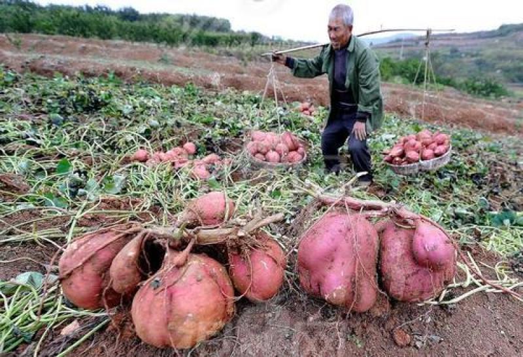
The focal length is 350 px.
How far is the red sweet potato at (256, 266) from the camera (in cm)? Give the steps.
Opposite edges: (261, 231), (260, 301)
True size: about 33.0 cm
Size in the image = sqrt((261 - 260)^2 + (301 - 231)^2) = 70 px
Depth = focal length * true size / size in the image = 350 * 33.0 / 70 = 165.0 cm
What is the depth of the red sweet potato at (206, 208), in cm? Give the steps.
Opposite edges: (183, 211), (234, 211)
True size: about 25.6 cm
Size in the image = 234 - 183 = 51 px
Depth = focal length * true size / size in the image = 350 * 25.6 / 51 = 175.7 cm
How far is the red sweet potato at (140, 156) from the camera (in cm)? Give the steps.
Opposite edges: (131, 156), (149, 156)
True size: about 18.0 cm
Size in the image = 149 - 131 = 18 px
Depth = focal length * true size / size in the image = 350 * 18.0 / 18 = 350.0 cm
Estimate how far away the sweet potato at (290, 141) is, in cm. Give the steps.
Opposite edges: (284, 132), (296, 150)
True size: about 25.0 cm
Size in the image = sqrt((296 - 284)^2 + (150 - 132)^2) = 22 px
Depth = focal length * true size / size in the image = 350 * 25.0 / 22 = 397.7 cm
